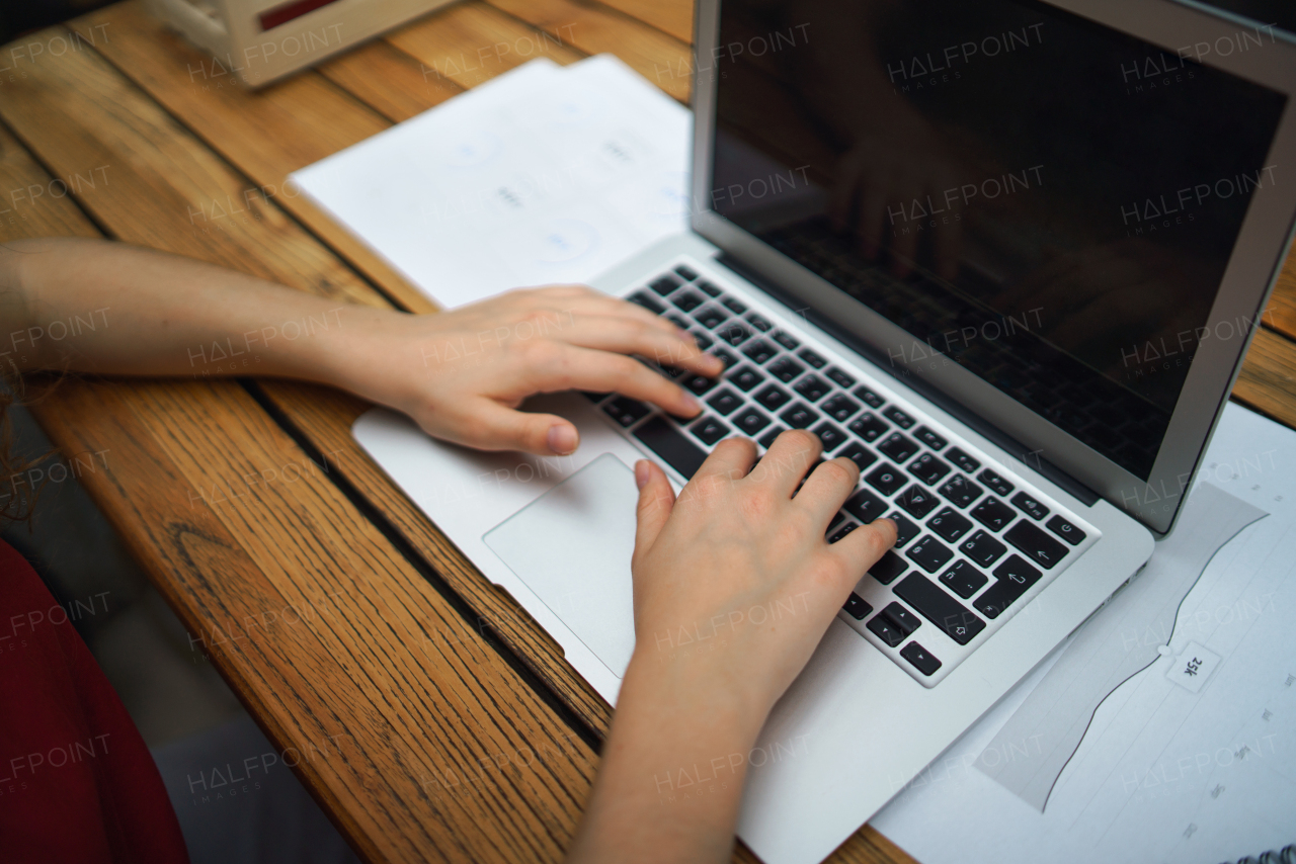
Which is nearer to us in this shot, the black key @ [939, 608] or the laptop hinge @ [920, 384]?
the black key

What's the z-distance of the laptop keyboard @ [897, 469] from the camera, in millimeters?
approximately 532 mm

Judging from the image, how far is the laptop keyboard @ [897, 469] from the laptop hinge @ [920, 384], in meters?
approximately 0.059 m

